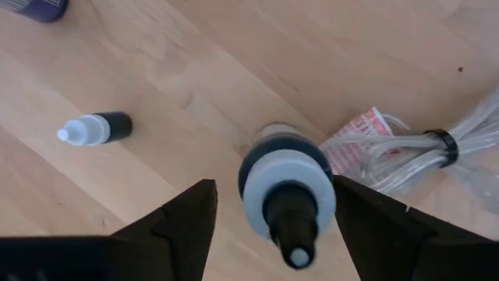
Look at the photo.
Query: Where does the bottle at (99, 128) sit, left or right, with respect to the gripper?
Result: Left.
